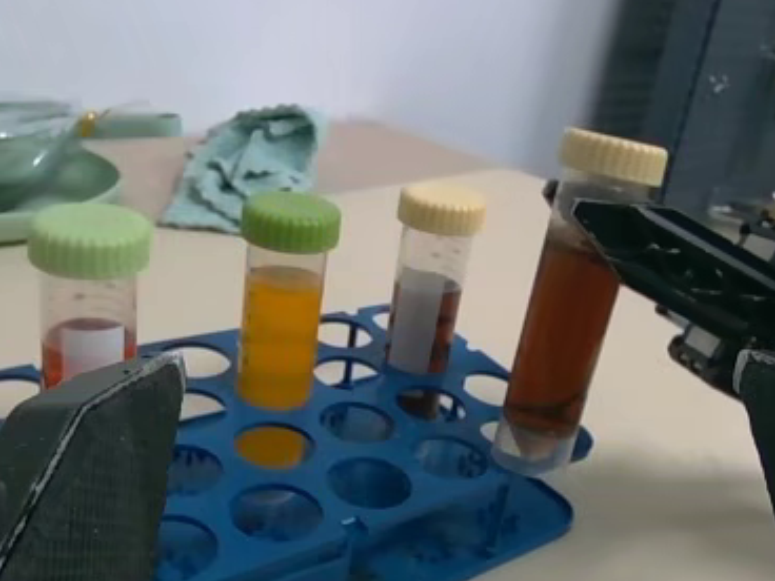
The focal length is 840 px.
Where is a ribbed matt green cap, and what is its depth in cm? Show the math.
Pixel: (78, 241)
Opposite edges: (28, 242), (150, 242)
Apparent span = 150 - 28 = 122 px
Real span ≈ 3.4 cm
Depth = focal length × real span / apparent span = 840 × 3.4 / 122 = 23.4 cm
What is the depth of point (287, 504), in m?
0.26
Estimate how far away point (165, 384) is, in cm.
9.3
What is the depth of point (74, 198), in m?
0.56
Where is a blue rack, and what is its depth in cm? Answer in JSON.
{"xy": [281, 563], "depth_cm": 23.5}
